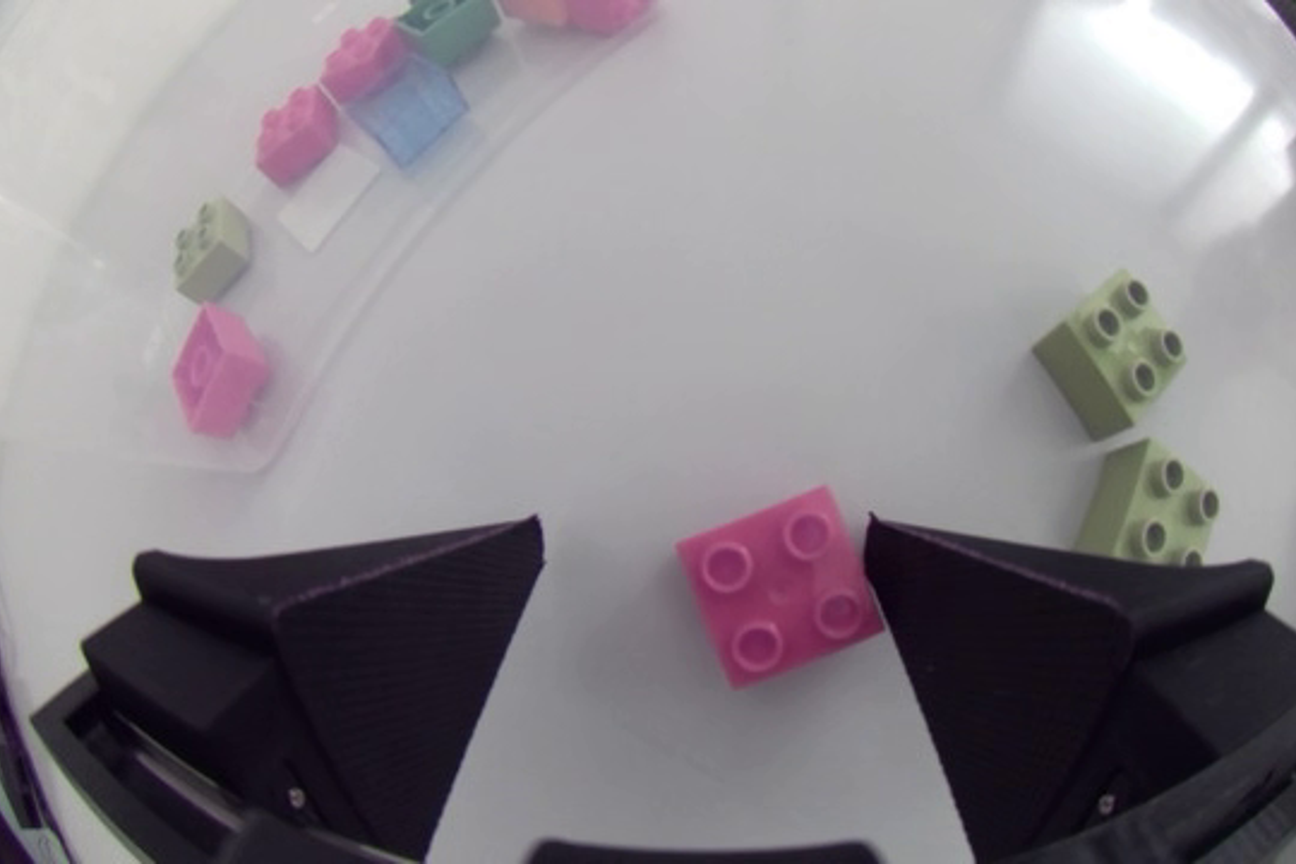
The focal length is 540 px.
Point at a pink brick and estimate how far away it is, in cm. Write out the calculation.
Location: (776, 567)
Edges: (704, 617), (857, 558)
Apparent size = sqrt((857 - 704)^2 + (617 - 558)^2) = 164 px
Actual size: about 3.0 cm
Distance from the camera = focal length * actual size / apparent size = 540 * 3.0 / 164 = 9.9 cm
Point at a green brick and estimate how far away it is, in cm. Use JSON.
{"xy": [1112, 351], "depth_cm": 10.3}
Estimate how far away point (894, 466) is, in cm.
11.8
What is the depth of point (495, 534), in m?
0.086
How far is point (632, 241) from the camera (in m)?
0.141
